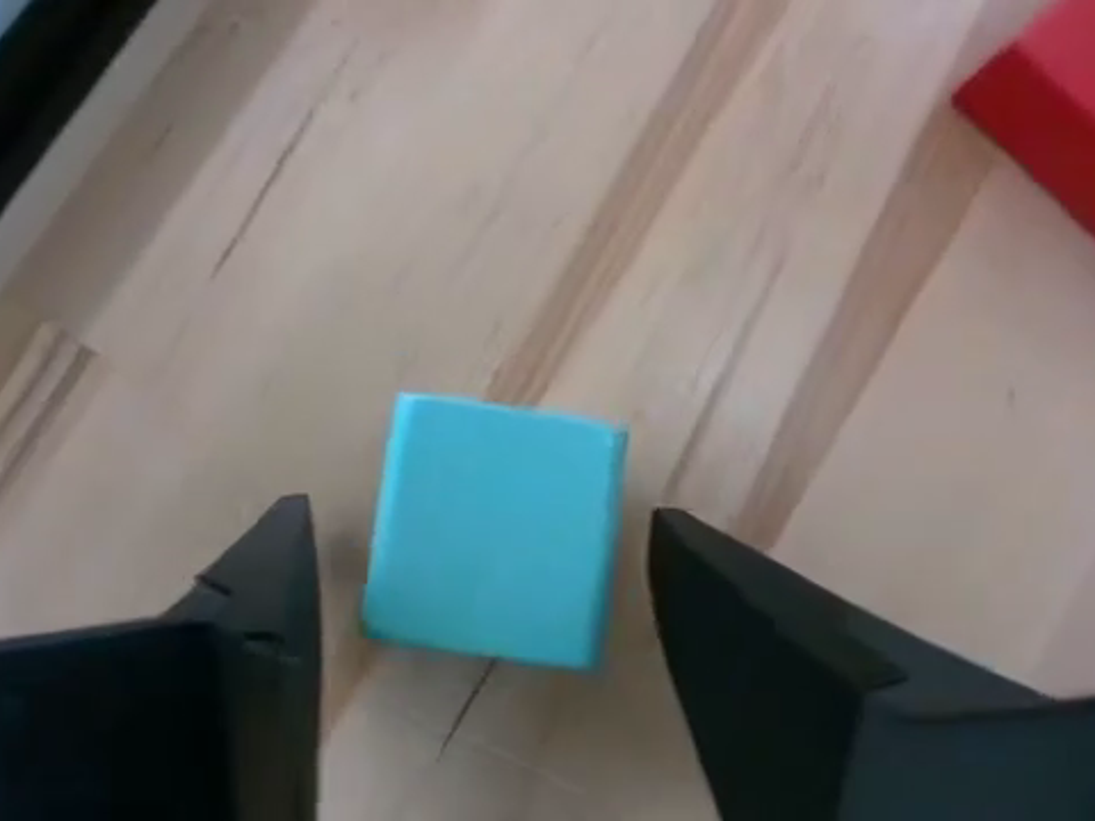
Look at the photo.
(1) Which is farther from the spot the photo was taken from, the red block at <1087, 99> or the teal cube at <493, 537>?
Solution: the red block
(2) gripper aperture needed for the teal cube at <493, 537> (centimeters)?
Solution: 3cm
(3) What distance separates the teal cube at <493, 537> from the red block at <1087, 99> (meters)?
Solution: 0.11m
